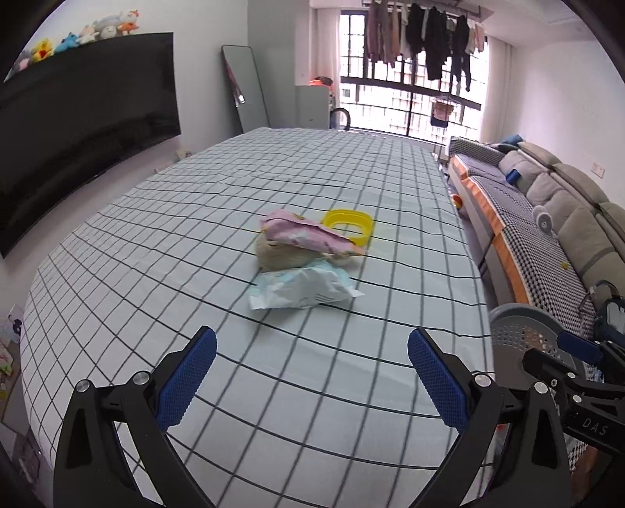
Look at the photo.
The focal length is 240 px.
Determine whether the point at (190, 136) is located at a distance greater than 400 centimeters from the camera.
No
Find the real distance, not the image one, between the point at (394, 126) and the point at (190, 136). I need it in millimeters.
3153 millimeters
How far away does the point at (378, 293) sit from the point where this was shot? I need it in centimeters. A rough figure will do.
26 centimeters
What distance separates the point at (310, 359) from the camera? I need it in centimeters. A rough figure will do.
20 centimeters
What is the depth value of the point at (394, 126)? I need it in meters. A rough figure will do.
3.29 meters
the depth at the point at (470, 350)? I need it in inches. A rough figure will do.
8 inches
